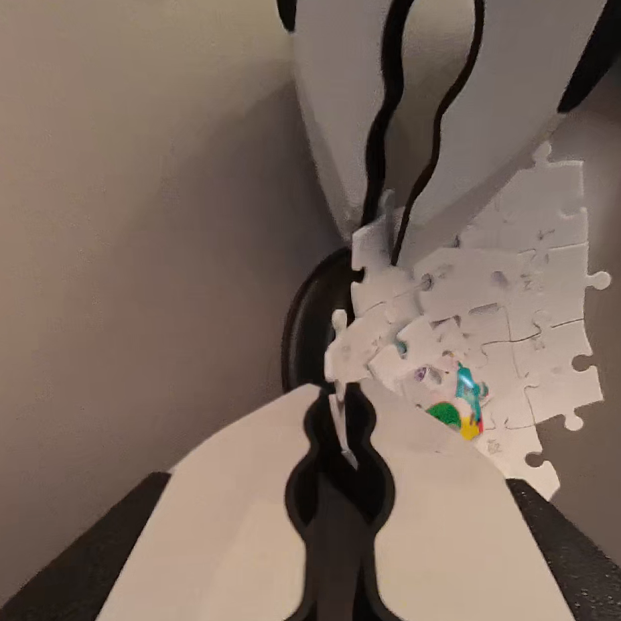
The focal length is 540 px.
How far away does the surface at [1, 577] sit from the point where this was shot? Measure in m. 0.111m
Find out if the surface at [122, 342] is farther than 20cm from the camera no
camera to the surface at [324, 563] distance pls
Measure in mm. 145mm
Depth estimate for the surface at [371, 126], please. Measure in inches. 5.6in
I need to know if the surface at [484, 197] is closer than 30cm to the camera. yes
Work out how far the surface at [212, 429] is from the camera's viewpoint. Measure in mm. 142mm
